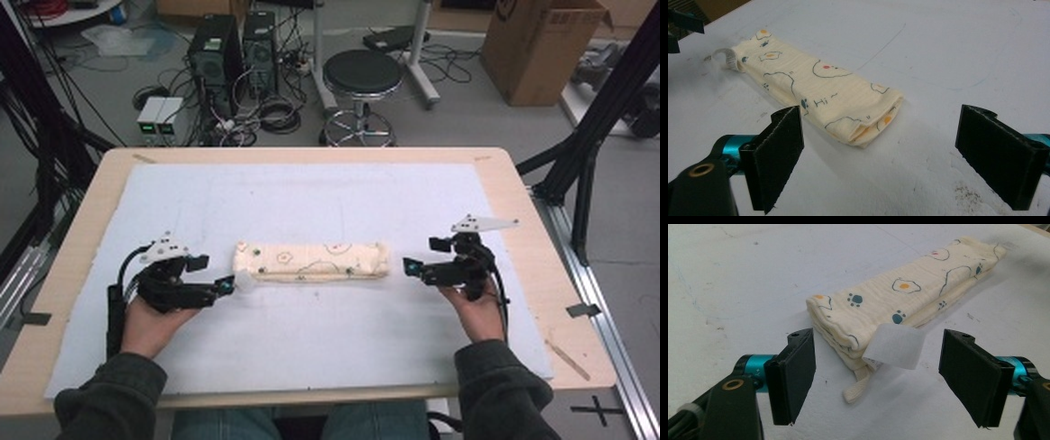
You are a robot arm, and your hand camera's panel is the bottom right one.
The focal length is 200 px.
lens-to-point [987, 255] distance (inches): 10.8
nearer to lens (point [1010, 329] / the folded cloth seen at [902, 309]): folded cloth seen at [902, 309]
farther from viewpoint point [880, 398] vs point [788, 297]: point [788, 297]
